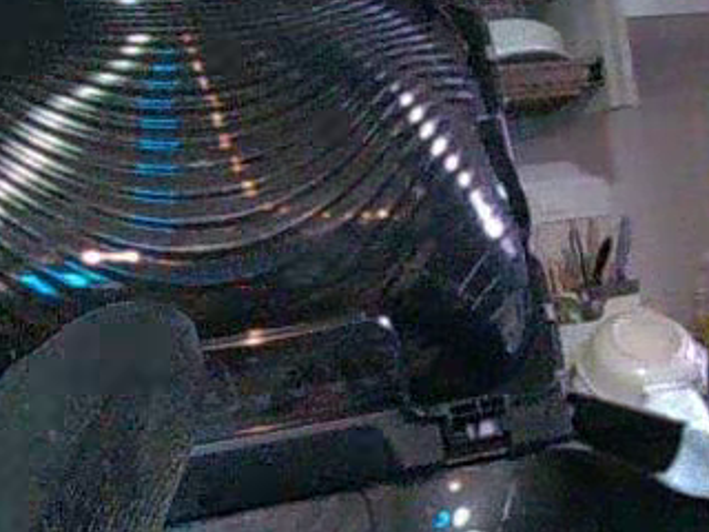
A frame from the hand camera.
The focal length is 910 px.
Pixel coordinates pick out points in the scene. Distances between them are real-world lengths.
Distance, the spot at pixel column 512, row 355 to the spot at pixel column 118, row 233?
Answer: 9 inches
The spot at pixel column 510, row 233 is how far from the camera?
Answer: 22 inches
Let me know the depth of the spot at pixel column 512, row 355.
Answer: 21 inches
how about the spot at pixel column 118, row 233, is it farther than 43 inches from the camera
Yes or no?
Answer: no
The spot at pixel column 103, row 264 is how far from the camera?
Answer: 19 inches
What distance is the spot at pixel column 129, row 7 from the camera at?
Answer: 21 inches
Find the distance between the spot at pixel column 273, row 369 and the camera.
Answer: 21 inches
